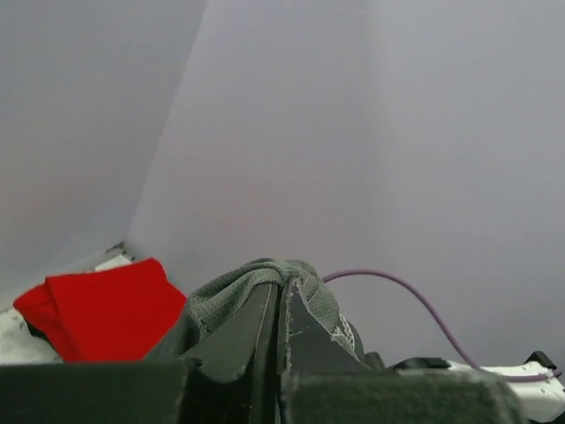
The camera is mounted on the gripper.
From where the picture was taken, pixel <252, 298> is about 0.118 m away.
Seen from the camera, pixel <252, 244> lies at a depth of 0.917 m.
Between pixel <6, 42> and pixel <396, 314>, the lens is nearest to pixel <6, 42>.
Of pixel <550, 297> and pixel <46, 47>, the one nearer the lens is pixel <46, 47>.
